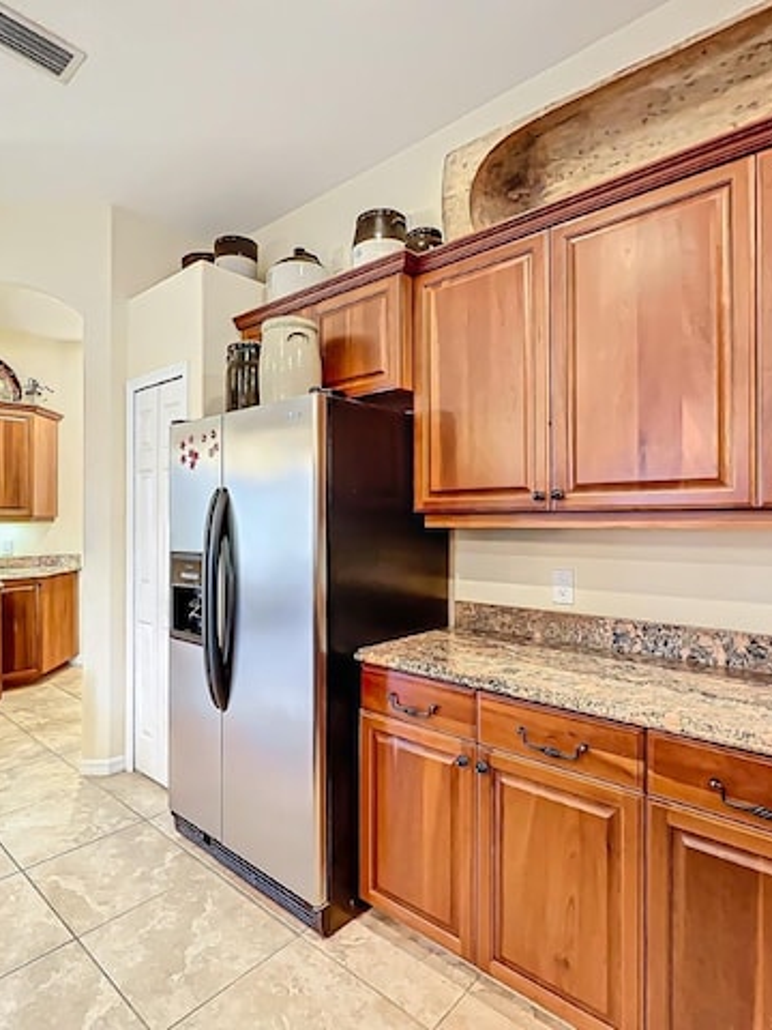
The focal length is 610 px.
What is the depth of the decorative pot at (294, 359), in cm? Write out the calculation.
Opposite edges: (290, 315), (290, 398)
Real size ~ 33.4 cm
Apparent size = 398 - 315 = 83 px
Depth = focal length * real size / apparent size = 610 * 33.4 / 83 = 245.5 cm
